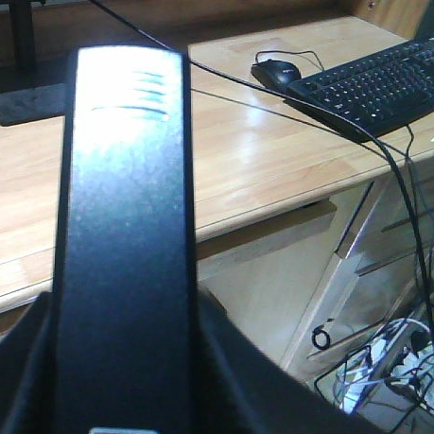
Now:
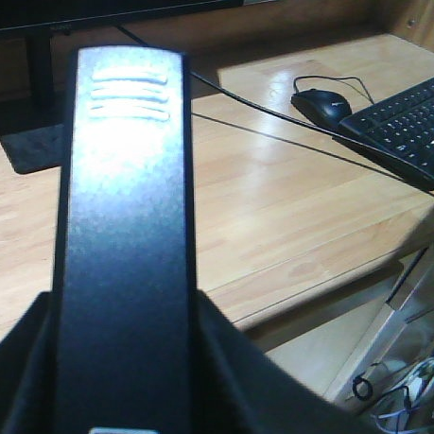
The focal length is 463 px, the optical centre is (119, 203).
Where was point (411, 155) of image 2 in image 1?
[347, 112]
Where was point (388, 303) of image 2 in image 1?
[336, 252]
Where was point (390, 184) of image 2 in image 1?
[327, 138]
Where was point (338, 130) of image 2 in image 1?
[286, 92]
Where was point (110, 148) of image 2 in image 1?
moved
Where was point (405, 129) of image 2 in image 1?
[345, 91]
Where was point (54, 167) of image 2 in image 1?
[32, 121]
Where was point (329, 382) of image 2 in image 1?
[291, 334]
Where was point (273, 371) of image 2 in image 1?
on the gripper
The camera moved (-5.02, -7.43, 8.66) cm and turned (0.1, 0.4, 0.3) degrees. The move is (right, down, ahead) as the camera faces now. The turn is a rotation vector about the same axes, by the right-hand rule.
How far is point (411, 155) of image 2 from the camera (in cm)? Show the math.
In image 1: (347, 112)
Lens distortion: small
Without the rotation = (347, 112) rotated by (-0.1, -0.4, -0.3) degrees = (342, 112)
Disparity in x = 342 - 411 = -69 px
Pixels from centre = 342 - 119 = 223 px
Depth = (focal length * move right - pixels from centre * move ahead) / disparity = (463 * (-5.02) - 223 * 8.66) / (-69) = (-2324.26 - 1931.18) / (-69) = -4255.44 / (-69) = 61.7 cm
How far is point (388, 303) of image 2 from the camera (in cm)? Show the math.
In image 1: (336, 252)
Lens distortion: small
Without the rotation = (336, 252) rotated by (-0.1, -0.4, -0.3) degrees = (332, 252)
Disparity in x = 332 - 388 = -56 px
Pixels from centre = 332 - 119 = 213 px
Depth = (focal length * move right - pixels from centre * move ahead) / disparity = (463 * (-5.02) - 213 * 8.66) / (-56) = (-2324.26 - 1844.58) / (-56) = -4168.84 / (-56) = 74.4 cm
